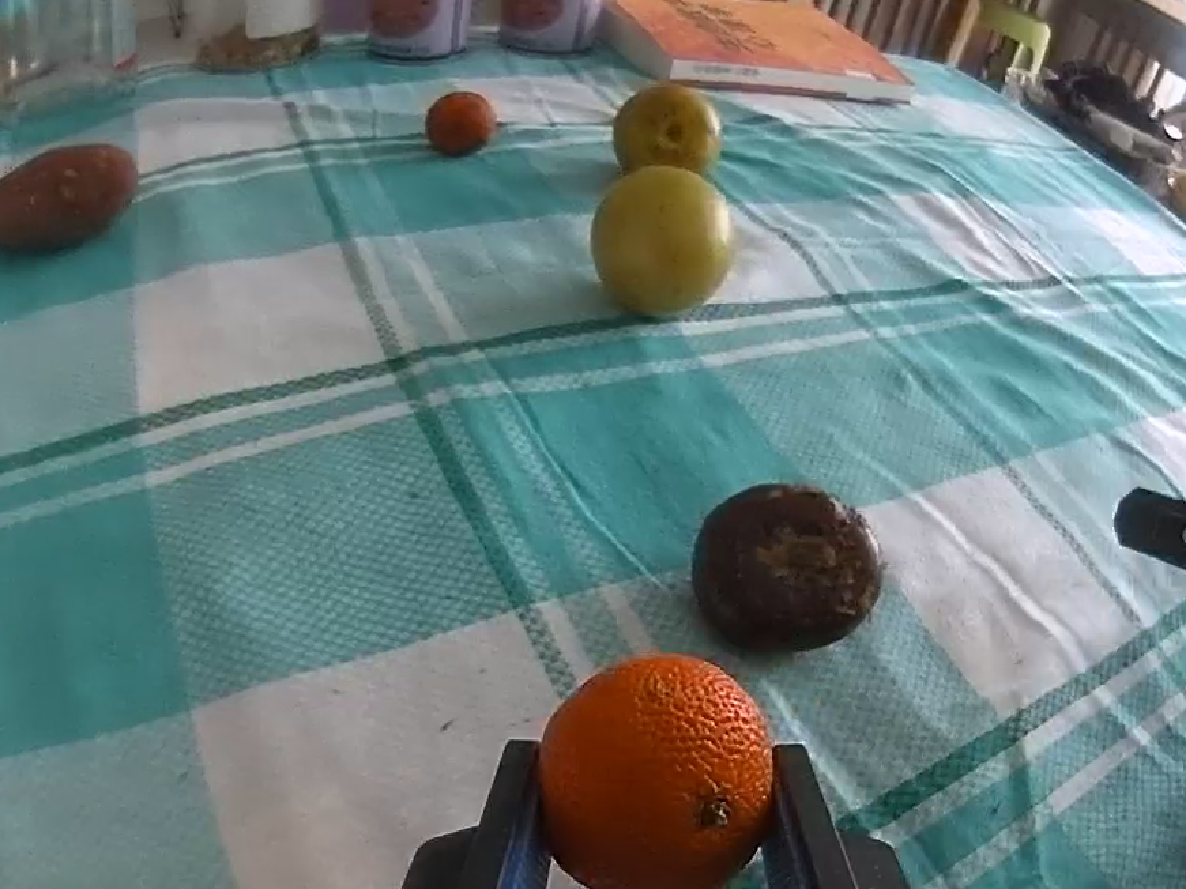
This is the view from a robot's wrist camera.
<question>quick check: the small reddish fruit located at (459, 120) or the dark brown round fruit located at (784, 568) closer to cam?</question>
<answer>the dark brown round fruit</answer>
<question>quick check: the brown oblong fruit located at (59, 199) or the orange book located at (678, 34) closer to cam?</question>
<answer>the brown oblong fruit</answer>
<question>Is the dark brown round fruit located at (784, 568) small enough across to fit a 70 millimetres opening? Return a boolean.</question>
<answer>true</answer>
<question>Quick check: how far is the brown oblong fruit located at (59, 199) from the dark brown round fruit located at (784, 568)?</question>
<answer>285 millimetres</answer>
